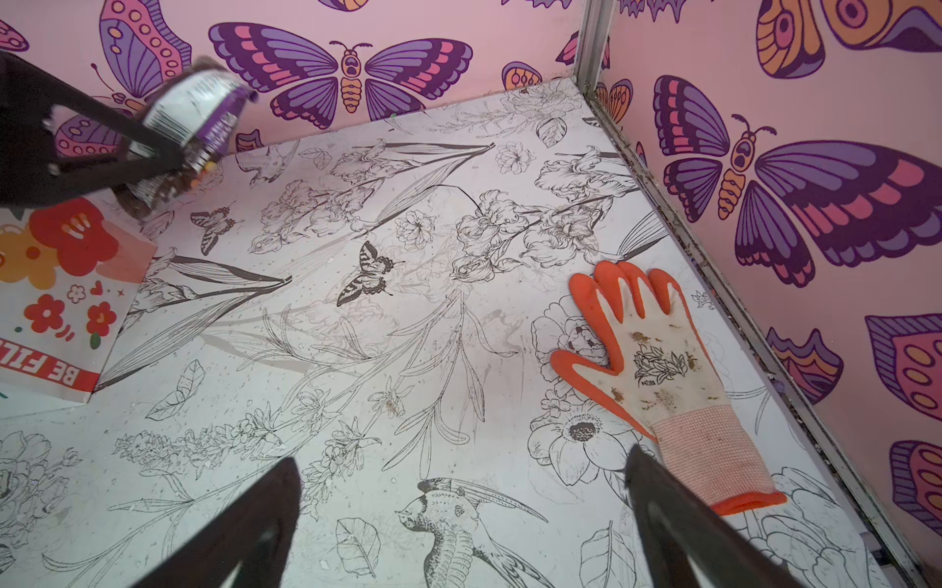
Q: Would you say the packet @ (196, 109) is left or right of the gripper?
[a] right
[b] left
A: [b] left
Q: Vertical misalignment, gripper frame, to the packet @ (196, 109): how much and which way?
[a] 87 mm up
[b] 87 mm down
A: [a] 87 mm up
Q: Forward gap along the tool axis between gripper tips and the packet @ (196, 109)?
[a] 384 mm
[b] 1627 mm
[c] 187 mm
[d] 791 mm
A: [c] 187 mm
Q: Where does the orange glove @ (658, 366) sit laterally compared with the fingertips?
[a] 179 mm left
[b] 179 mm right
A: [b] 179 mm right
